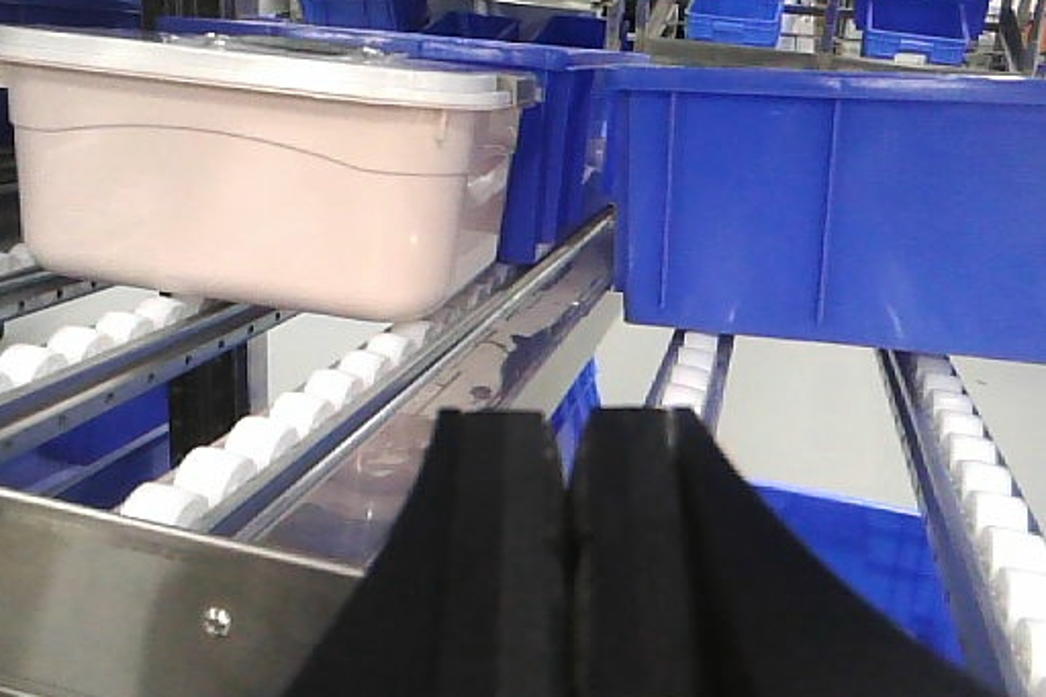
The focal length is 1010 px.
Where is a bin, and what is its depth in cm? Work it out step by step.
Position in the image: (252, 162)
Edge pixels: (16, 148), (503, 202)
Apparent size = √((503 - 16)² + (202 - 148)²) = 490 px
Real size ≈ 29.4 cm
Depth = focal length · real size / apparent size = 1010 · 29.4 / 490 = 60.6 cm
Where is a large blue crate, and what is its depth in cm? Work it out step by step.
Position in the image: (908, 207)
Edge pixels: (900, 348), (908, 78)
Apparent size = √((908 - 900)² + (348 - 78)²) = 270 px
Real size ≈ 16.8 cm
Depth = focal length · real size / apparent size = 1010 · 16.8 / 270 = 62.8 cm
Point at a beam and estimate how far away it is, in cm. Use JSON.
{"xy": [88, 606], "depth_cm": 31.1}
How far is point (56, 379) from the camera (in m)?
0.502
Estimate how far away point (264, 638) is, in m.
0.300
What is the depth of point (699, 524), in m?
0.093
